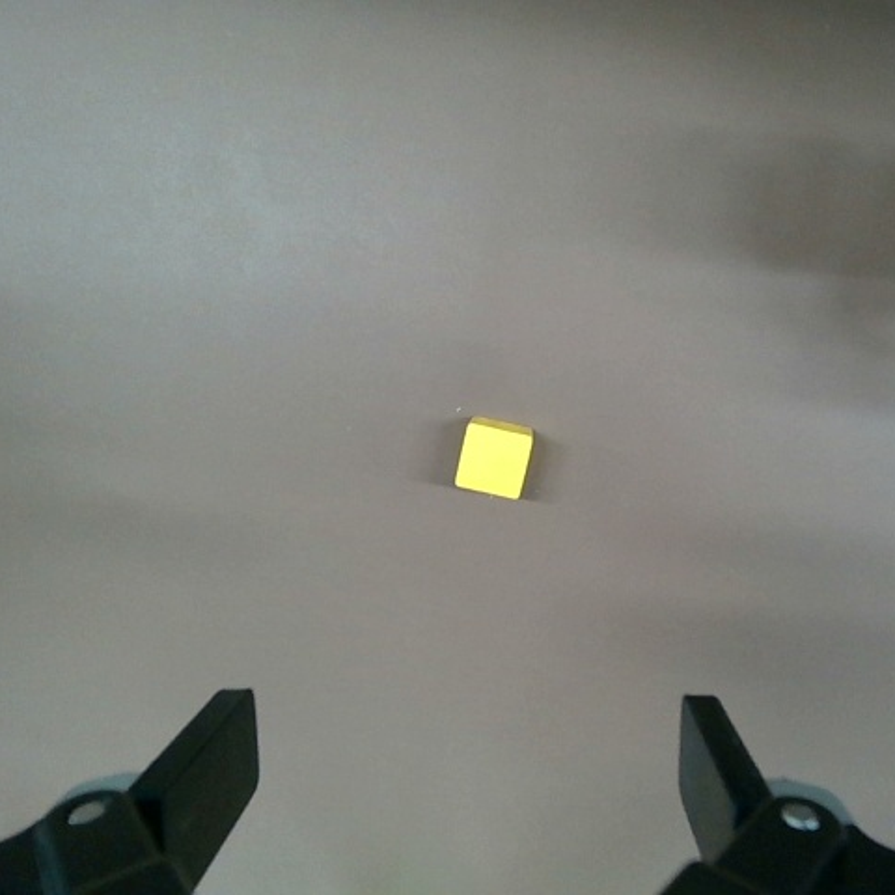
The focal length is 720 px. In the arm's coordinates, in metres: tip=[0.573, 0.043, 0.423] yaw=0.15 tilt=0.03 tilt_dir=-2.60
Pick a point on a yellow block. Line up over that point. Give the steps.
Yellow block: at (495, 455)
Going straight down, the gripper lands at: (516, 466)
Offset right in the picture ≈ -0.016 m
Offset up in the picture ≈ 0.008 m
Picture right, in the arm's axes = (cos(yaw), sin(yaw)) = (cos(0.15), sin(0.15)) = (0.989, 0.149)
Picture up, in the arm's axes = (-sin(yaw), cos(yaw)) = (-0.149, 0.989)
Move = offset right · picture right + offset up · picture up = -0.016 · (0.989, 0.149) + 0.008 · (-0.149, 0.989) = (-0.017, 0.006) m
Goal = tip + move = (0.573, 0.043) + (-0.017, 0.006) = (0.556, 0.049) m
Length of the move = √((-0.017)² + 0.006²) = 0.018 m
Already lined up (within 0.02 m)? 0.018 < 0.02, so yes
